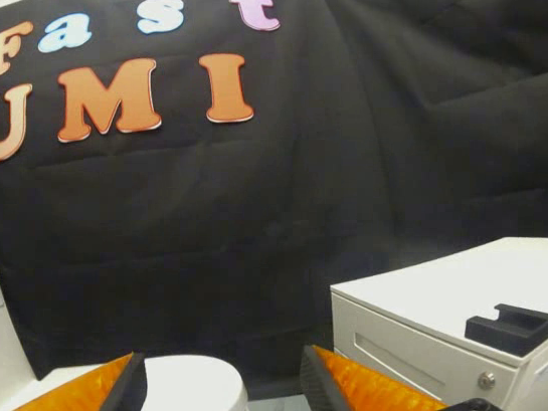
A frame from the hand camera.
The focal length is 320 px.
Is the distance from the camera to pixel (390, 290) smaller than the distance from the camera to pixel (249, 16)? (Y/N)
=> Y
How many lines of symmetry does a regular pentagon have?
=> Five
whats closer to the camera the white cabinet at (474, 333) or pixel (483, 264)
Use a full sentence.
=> Of the white cabinet at (474, 333) and pixel (483, 264), the shallower in depth is the white cabinet at (474, 333).
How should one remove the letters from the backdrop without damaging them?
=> Peel them off slowly and gently
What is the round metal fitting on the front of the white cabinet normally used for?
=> Locking the cabinet
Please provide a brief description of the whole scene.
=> A dark cloth hangs as a backdrop, with colourful cut-out letters attached near its upper left. In front of it are a white object with a rounded end and a white cabinet with a black item on top. Two gripper fingers with orange surfaces extend into view from the bottom edge.
